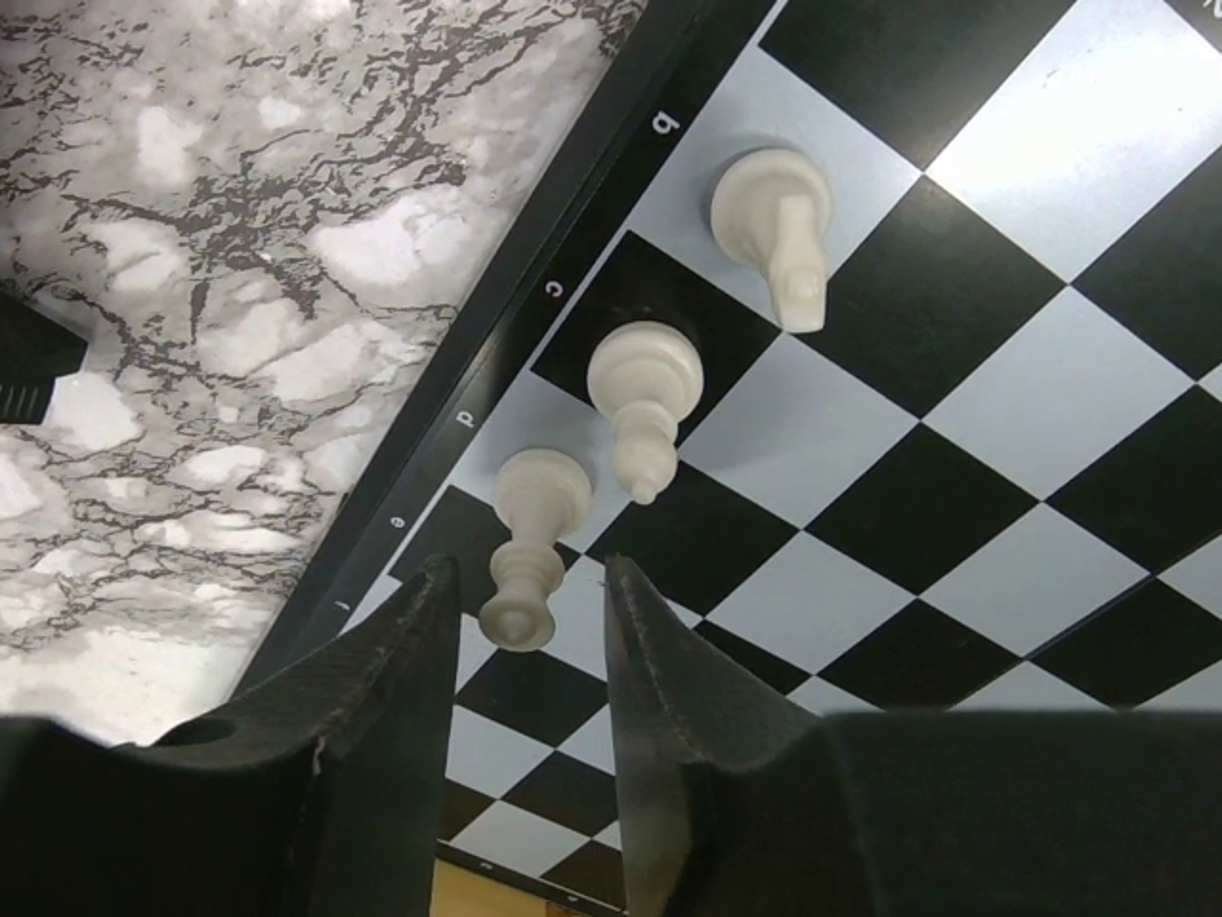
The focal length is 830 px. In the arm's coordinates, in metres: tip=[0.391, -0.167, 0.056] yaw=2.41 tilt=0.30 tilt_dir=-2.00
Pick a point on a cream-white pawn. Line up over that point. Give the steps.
Cream-white pawn: at (543, 486)
Spot straight below the gripper: (530, 572)
Offset right in the image ≈ 0.000 m
Offset up in the image ≈ 0.008 m
Image right, in the arm's axes = (cos(yaw), sin(yaw)) = (cos(2.41), sin(2.41)) = (-0.744, 0.668)
Image up, in the arm's axes = (-sin(yaw), cos(yaw)) = (-0.668, -0.744)
Move = offset right × image right + offset up × image up = 0.000 × (-0.744, 0.668) + 0.008 × (-0.668, -0.744) = (-0.005, -0.006) m
New position = tip + move = (0.391, -0.167) + (-0.005, -0.006) = (0.386, -0.173) m
Distance to move = √((-0.005)² + (-0.006)²) = 0.008 m
Already lined up (within 0.02 m)? 0.008 < 0.02, so yes
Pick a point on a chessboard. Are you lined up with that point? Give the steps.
Chessboard: at (1016, 505)
Spot straight below the gripper: (530, 572)
Offset right in the image ≈ 0.091 m
Offset up in the image ≈ 0.005 m
Image right, in the arm's axes = (cos(yaw), sin(yaw)) = (cos(2.41), sin(2.41)) = (-0.744, 0.668)
Image up, in the arm's axes = (-sin(yaw), cos(yaw)) = (-0.668, -0.744)
Move = offset right × image right + offset up × image up = 0.091 × (-0.744, 0.668) + 0.005 × (-0.668, -0.744) = (-0.071, 0.057) m
New position = tip + move = (0.391, -0.167) + (-0.071, 0.057) = (0.320, -0.110) m
Distance to move = √((-0.071)² + 0.057²) = 0.091 m
Lined up (within 0.02 m)? 0.091 ≥ 0.02, so no
